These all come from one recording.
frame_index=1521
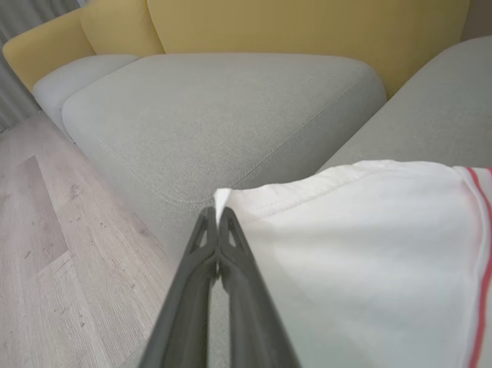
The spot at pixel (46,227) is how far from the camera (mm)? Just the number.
934
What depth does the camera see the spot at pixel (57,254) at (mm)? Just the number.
805
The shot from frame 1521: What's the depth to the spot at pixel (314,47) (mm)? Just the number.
688
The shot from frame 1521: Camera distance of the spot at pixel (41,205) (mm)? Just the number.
1057
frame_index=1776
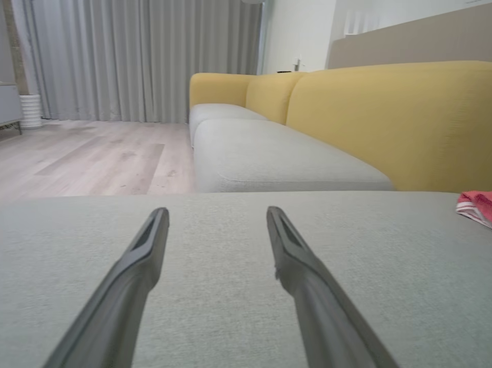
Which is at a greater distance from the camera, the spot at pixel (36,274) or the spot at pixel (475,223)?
spot at pixel (475,223)
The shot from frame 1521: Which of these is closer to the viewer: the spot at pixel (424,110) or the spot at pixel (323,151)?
spot at pixel (424,110)
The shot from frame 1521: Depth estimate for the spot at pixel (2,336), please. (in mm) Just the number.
603
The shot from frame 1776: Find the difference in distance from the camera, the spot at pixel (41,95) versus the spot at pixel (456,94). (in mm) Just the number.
2267
